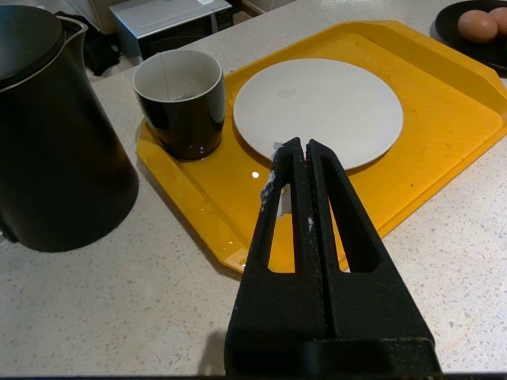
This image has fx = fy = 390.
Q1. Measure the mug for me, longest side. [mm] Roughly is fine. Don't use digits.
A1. one hundred nineteen millimetres

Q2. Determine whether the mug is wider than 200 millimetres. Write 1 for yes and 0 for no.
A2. 0

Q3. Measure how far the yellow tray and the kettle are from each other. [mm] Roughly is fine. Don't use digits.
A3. four hundred eighty-one millimetres

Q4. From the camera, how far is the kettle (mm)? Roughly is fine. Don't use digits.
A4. two hundred sixty-eight millimetres

